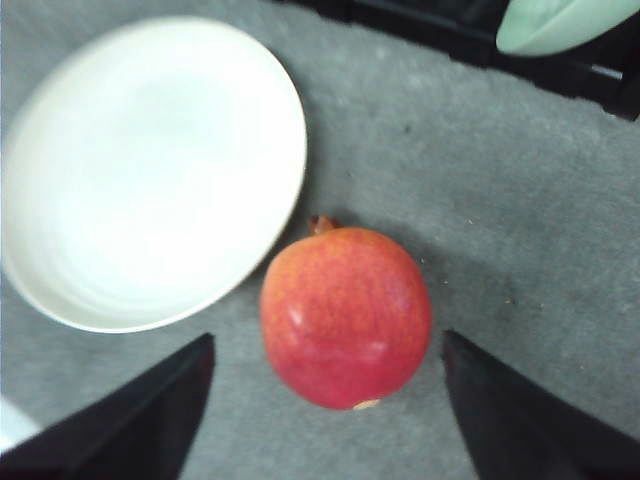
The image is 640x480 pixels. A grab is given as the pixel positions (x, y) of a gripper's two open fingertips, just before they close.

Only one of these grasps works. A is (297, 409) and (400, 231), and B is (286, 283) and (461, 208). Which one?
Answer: A

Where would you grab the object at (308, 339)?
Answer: [[295, 409], [398, 229]]

